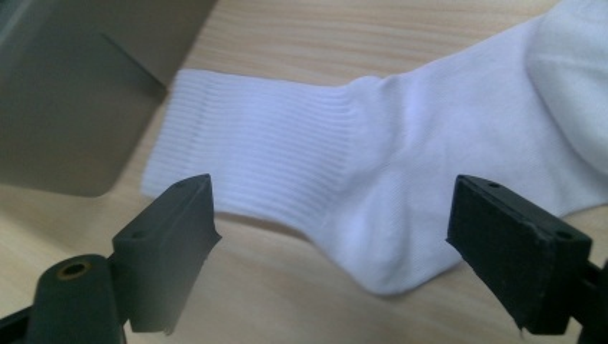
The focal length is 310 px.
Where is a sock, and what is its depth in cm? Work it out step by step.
Location: (373, 156)
Edge pixels: (371, 77), (410, 289)
Apparent size = sqrt((410 - 371)^2 + (289 - 77)^2) = 216 px
True size ≈ 9.7 cm
Depth = focal length * true size / apparent size = 310 * 9.7 / 216 = 13.9 cm
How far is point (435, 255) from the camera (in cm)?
12.5
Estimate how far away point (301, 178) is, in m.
0.145
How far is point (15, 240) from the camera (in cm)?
17.0
